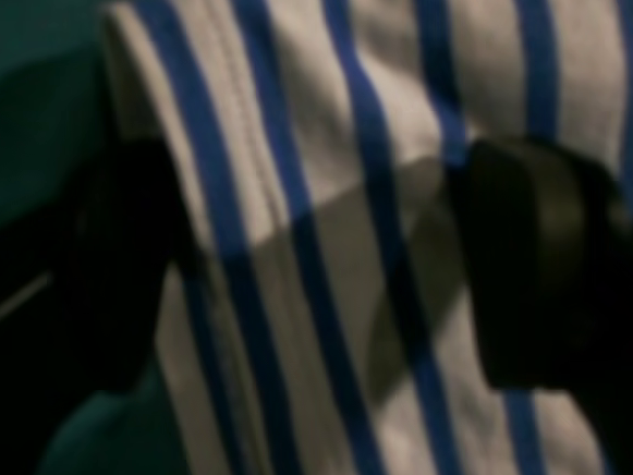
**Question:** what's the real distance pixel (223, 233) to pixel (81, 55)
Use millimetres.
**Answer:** ~45 millimetres

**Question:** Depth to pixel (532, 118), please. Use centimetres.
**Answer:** 10.4 centimetres or so.

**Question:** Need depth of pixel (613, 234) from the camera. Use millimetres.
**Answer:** Roughly 71 millimetres from the viewpoint.

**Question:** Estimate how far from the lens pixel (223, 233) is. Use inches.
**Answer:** Roughly 3.9 inches.

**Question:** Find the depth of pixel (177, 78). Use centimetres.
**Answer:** Maybe 9.6 centimetres.

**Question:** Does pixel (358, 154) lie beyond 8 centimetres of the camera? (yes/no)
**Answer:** Yes.

